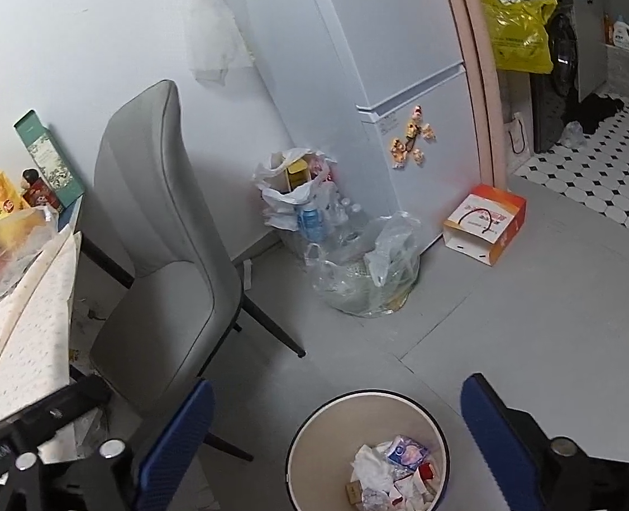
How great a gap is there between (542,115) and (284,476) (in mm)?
1755

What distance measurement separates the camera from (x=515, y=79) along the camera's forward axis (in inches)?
42.36

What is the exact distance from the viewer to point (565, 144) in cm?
133.7

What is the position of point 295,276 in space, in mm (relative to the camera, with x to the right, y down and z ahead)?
(-77, 84, 1368)

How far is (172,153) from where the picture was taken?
0.59 metres

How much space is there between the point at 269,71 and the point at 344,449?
112.3 centimetres

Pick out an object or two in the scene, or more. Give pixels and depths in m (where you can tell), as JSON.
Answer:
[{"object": "fridge", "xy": [392, 39], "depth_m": 0.748}, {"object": "grey chair", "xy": [174, 257], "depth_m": 0.944}, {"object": "dotted cloth", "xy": [18, 340]}, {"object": "round cream waste bin", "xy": [305, 481], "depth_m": 0.467}, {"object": "trash", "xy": [395, 478], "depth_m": 0.556}, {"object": "orange-white box", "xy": [484, 224], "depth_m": 1.042}]

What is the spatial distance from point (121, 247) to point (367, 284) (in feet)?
2.98

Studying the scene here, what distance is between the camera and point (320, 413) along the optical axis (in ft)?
1.63

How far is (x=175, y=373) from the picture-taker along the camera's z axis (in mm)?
648

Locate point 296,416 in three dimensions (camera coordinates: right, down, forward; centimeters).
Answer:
(-5.8, 47.8, 94.8)

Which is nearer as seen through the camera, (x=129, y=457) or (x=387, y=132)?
(x=129, y=457)

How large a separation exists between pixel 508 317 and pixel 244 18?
1234mm

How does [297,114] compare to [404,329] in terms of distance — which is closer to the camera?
[404,329]

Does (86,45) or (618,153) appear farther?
(618,153)

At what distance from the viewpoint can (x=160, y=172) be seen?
0.59 meters

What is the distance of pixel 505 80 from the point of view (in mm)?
1058

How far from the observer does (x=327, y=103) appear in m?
0.94
